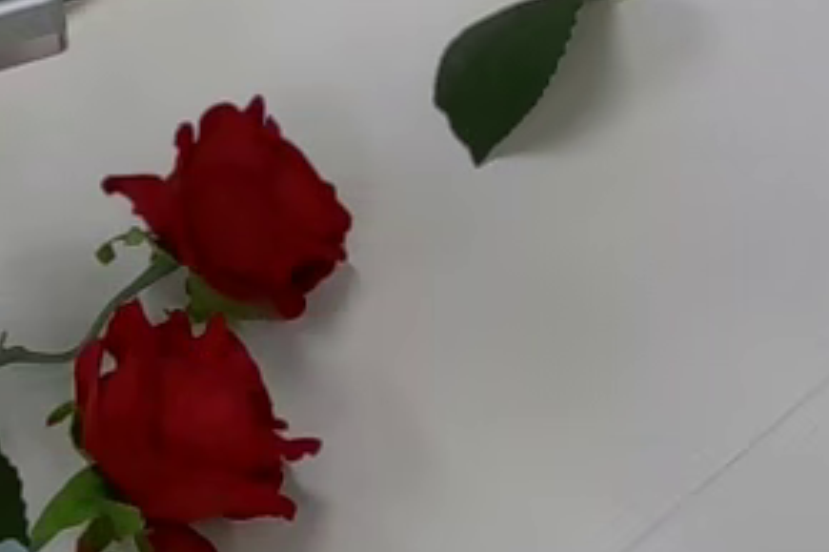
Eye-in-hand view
Prompt: If this photo were rotated a quarter turn clockwise, which part would the red bloom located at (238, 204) end up in, bottom or top?
Response: Top

Prompt: If this photo were mirrored left to right, would the red bloom end up on the right half?
Response: Yes

